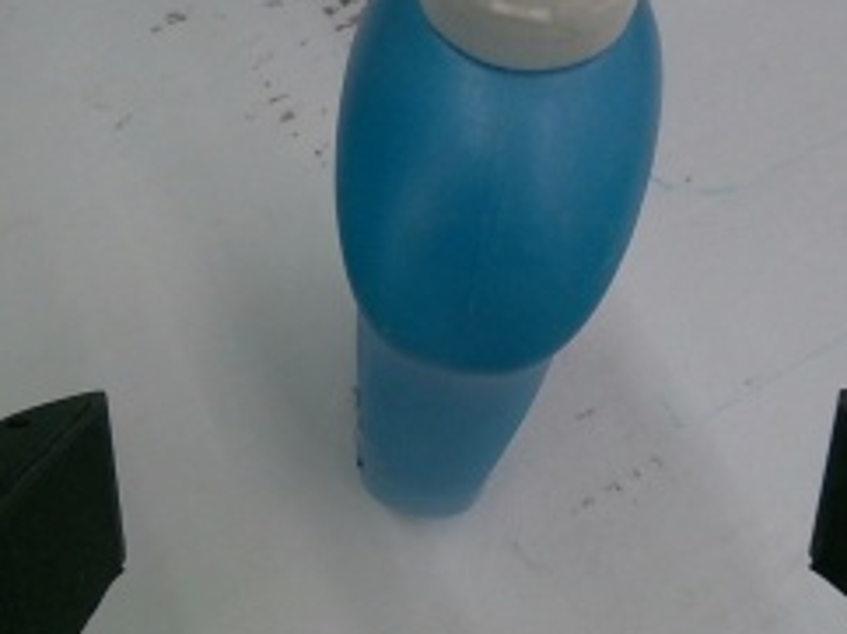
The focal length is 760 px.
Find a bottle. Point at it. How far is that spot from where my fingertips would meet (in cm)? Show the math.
Where the fingertips would meet: pixel (457, 421), depth ≈ 11.2 cm
Bottle: pixel (481, 257), depth ≈ 11.5 cm
Forward = object depth - fingertip depth = 11.5 - 11.2 = 0.3 cm
Right of the fingertips ≈ 0.4 cm
Down from the fingertips ≈ -2.5 cm
Total distance = √(forward² + right² + down²) = √(0.3² + 0.4² + (-2.5)²) = 2.5 cm
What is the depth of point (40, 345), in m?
0.279
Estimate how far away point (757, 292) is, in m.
0.291
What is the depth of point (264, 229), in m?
0.297
